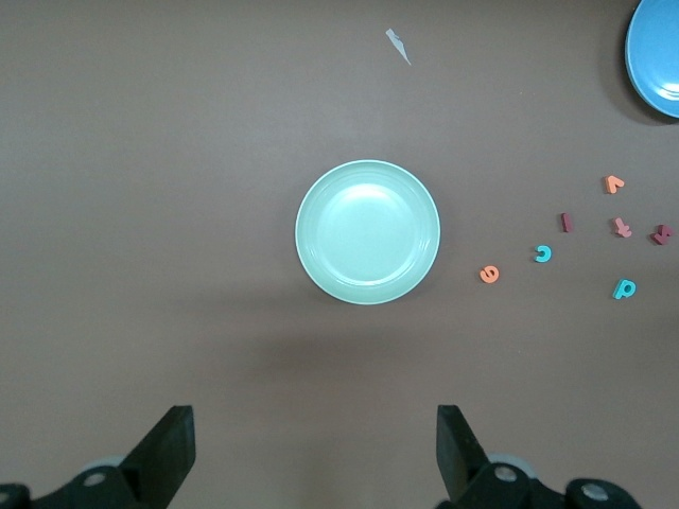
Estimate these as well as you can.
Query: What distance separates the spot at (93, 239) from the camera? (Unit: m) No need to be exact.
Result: The depth is 0.57 m.
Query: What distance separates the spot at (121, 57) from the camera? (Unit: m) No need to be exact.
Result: The depth is 0.54 m.
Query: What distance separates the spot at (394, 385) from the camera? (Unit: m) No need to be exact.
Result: The depth is 0.62 m.
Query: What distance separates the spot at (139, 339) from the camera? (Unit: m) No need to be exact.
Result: The depth is 0.59 m.
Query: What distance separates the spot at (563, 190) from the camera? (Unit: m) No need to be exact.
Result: The depth is 0.59 m.
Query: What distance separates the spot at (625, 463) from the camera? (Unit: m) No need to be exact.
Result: The depth is 0.65 m.
